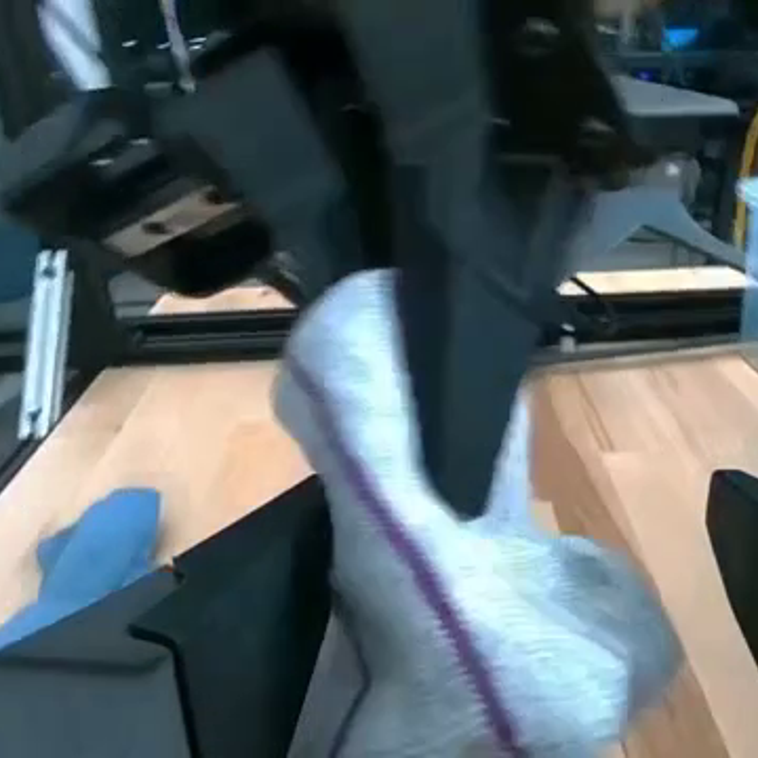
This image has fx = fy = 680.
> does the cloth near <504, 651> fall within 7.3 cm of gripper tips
Yep
